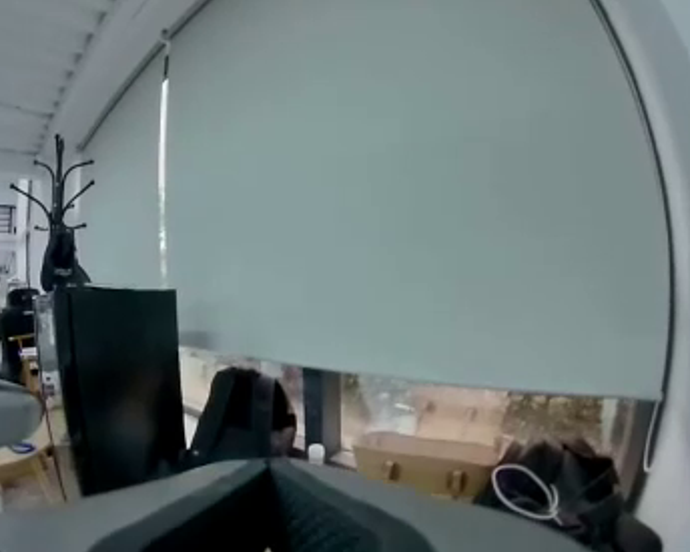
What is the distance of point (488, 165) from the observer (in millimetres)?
682

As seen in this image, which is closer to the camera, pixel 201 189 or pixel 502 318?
pixel 502 318

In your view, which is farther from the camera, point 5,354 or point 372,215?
point 5,354

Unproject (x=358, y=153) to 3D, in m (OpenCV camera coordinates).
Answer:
(0.043, -0.337, 0.828)

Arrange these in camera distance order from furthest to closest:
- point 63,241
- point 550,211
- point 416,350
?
1. point 63,241
2. point 416,350
3. point 550,211

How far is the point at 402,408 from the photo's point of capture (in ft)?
3.601

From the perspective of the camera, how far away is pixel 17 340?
1.355 m

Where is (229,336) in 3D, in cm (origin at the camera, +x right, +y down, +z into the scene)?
(-41.7, 21.9, 103.3)

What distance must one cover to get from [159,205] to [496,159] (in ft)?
4.565

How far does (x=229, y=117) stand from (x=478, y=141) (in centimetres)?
89.7

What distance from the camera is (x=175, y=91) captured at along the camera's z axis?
1274 millimetres

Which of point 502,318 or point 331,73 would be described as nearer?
point 502,318

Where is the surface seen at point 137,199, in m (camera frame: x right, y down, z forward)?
(-1.130, -0.456, 1.419)

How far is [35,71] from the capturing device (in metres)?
1.289

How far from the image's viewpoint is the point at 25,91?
137.5 cm

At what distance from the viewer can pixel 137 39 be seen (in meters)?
1.316

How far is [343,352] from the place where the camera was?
2.703ft

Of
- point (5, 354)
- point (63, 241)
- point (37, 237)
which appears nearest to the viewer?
point (63, 241)

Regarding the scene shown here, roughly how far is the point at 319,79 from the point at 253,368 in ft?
3.223

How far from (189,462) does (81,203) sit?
2.450 metres

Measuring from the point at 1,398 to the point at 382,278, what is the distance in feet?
2.474

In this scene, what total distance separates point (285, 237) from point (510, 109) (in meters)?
0.691

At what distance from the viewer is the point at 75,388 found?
556mm
